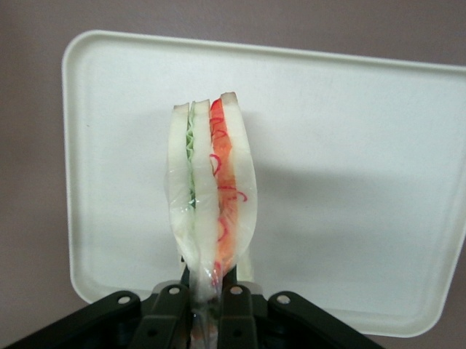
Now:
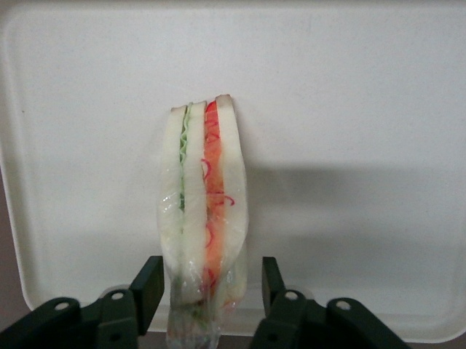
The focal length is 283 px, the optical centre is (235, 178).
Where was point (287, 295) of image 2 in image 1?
on the gripper
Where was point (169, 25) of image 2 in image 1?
[218, 69]
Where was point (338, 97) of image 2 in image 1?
[346, 138]
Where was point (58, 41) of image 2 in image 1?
[126, 74]
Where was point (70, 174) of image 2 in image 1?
[122, 180]
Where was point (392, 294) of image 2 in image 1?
[375, 296]
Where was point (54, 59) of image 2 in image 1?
[121, 88]
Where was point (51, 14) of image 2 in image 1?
[123, 53]
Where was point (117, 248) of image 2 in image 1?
[154, 244]
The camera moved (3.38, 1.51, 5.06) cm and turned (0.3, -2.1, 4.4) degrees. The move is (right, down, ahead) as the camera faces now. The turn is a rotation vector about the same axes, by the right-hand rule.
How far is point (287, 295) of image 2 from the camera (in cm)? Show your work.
Same point in image 1: it moves with the camera, so can't triangulate
Estimated depth ≈ 11.4 cm
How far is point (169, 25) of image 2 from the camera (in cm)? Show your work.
Same point in image 1: (218, 69)
Lens distortion: small
Corrected for the turn = (218, 69) rotated by (-0.3, 2.1, -4.4) degrees = (220, 72)
Parallax in x = 220 - 169 = 51 px
Pixels from centre = 220 - 235 = -15 px
Depth = (focal length × move right - pixels from centre × move ahead) / parallax = (283 × 3.38 - (-15) × 5.06) / 51 = (956.54 - (-75.9)) / 51 = 1032.44 / 51 = 20.2 cm
